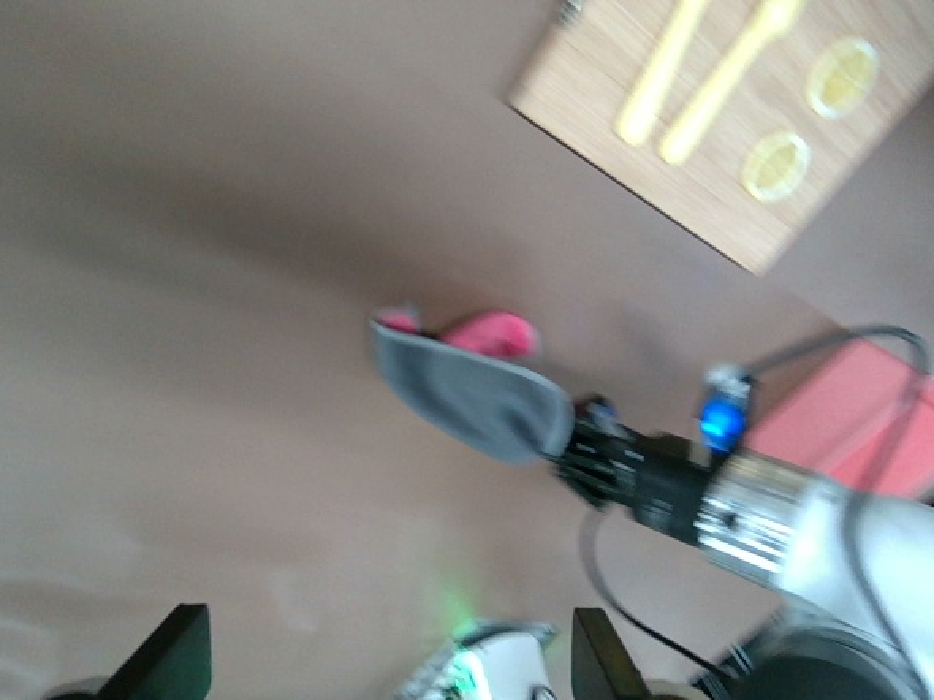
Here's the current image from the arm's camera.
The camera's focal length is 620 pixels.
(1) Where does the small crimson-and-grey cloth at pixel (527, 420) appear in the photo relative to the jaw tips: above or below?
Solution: The small crimson-and-grey cloth at pixel (527, 420) appears above the jaw tips in the photo.
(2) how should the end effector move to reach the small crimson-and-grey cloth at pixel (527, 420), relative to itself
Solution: Move the gripper 90 millimetres right, 3 millimetres up and 354 millimetres forward.
